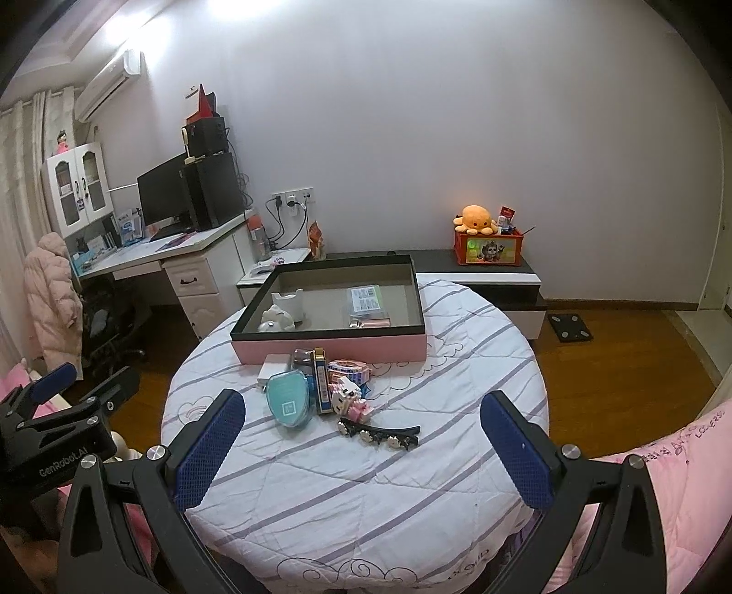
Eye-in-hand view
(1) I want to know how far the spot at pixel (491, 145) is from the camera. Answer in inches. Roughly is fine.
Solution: Estimated at 44 in.
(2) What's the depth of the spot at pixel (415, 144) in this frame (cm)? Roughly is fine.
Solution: Somewhere near 118 cm.
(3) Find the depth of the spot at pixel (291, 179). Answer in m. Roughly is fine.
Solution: I'd say 1.36 m.
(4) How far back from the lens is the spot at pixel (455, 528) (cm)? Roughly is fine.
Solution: Approximately 18 cm.
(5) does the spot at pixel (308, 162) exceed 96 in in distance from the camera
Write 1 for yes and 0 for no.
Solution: 0
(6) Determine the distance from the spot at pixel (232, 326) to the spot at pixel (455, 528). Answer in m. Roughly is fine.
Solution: roughly 0.48 m
